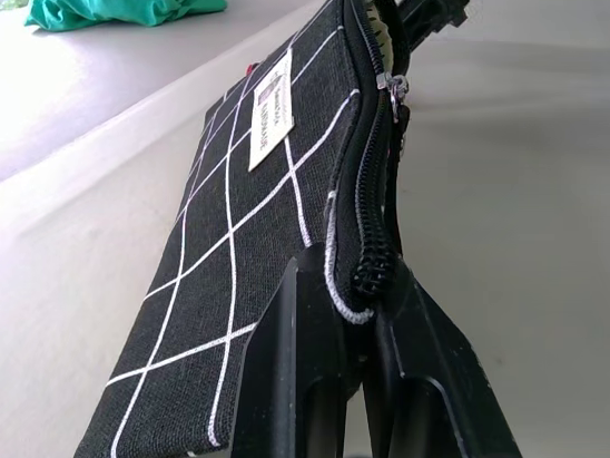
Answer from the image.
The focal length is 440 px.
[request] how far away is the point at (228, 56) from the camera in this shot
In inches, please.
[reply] 14.5
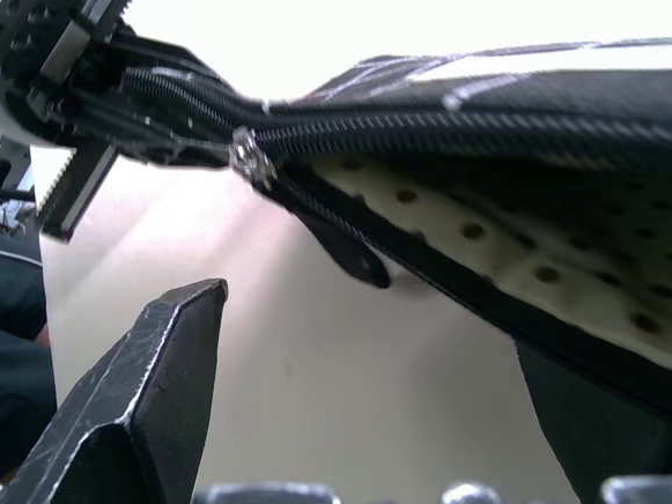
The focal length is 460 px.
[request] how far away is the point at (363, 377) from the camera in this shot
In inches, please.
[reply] 5.3
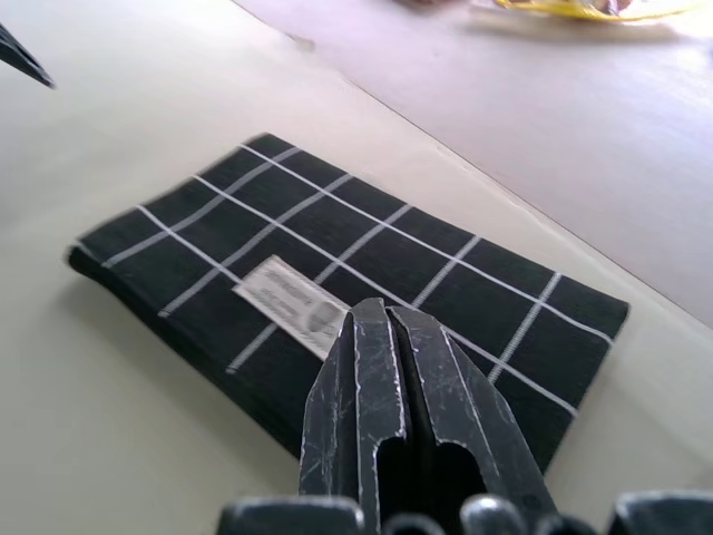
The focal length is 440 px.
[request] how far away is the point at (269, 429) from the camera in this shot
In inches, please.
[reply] 5.8
